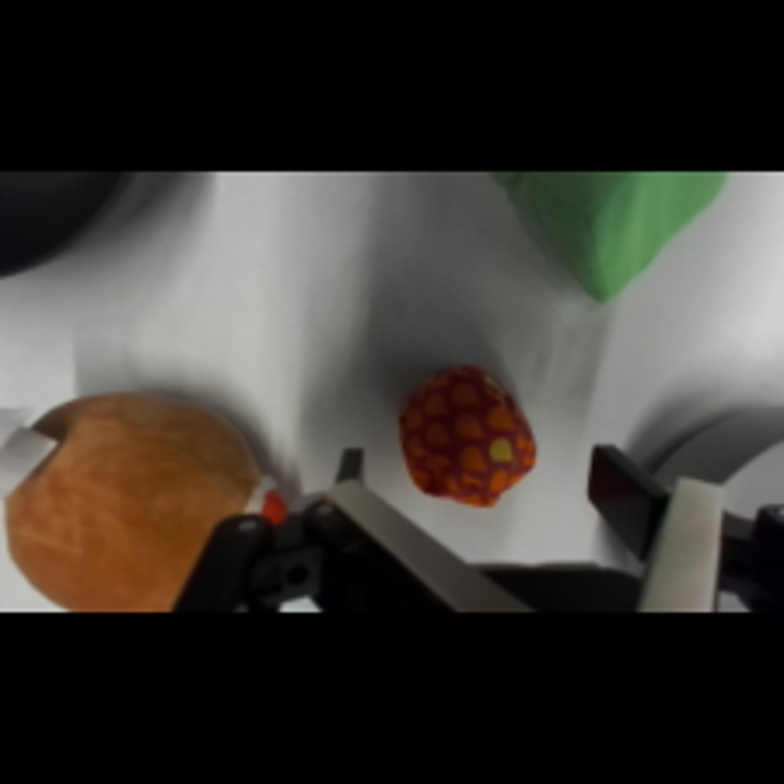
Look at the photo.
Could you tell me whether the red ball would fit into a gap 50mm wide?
No

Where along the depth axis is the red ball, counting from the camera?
185mm

